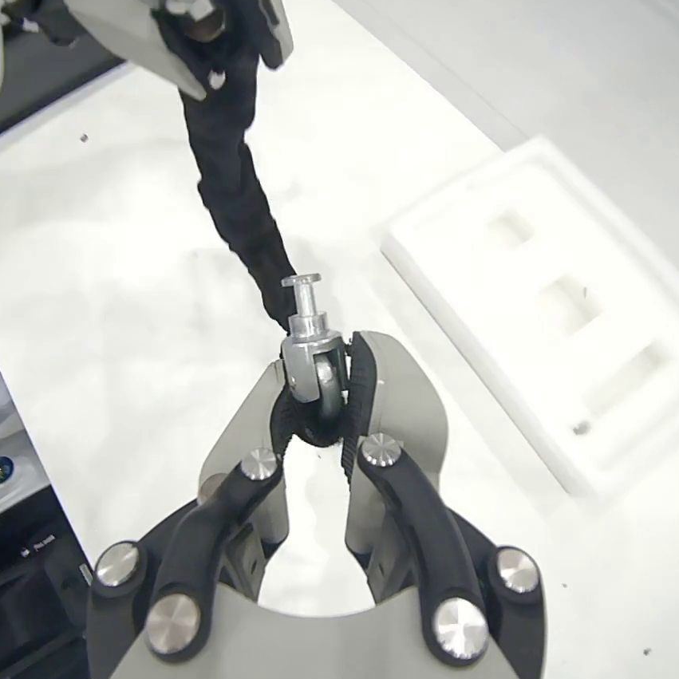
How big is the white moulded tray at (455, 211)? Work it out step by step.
Actual size ≈ 32.1 cm
Opposite edges: (462, 178), (671, 440)
Apparent size = sqrt((671 - 462)^2 + (440 - 178)^2) = 335 px
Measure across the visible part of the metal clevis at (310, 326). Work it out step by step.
Actual size ≈ 4.4 cm
Opposite edges: (305, 275), (320, 417)
Apparent size = sqrt((320 - 305)^2 + (417 - 275)^2) = 143 px
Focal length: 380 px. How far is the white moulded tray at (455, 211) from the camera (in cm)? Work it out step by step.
Distance from the camera = focal length * actual size / apparent size = 380 * 32.1 / 335 = 36.4 cm
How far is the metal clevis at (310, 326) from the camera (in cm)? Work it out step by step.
Distance from the camera = focal length * actual size / apparent size = 380 * 4.4 / 143 = 11.7 cm
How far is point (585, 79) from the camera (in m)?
1.24
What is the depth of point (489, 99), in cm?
122.3
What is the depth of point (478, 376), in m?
0.37
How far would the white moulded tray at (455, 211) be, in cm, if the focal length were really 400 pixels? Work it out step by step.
Distance from the camera = focal length * actual size / apparent size = 400 * 32.1 / 335 = 38.3 cm
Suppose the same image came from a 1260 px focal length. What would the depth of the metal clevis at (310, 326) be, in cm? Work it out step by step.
Distance from the camera = focal length * actual size / apparent size = 1260 * 4.4 / 143 = 38.8 cm
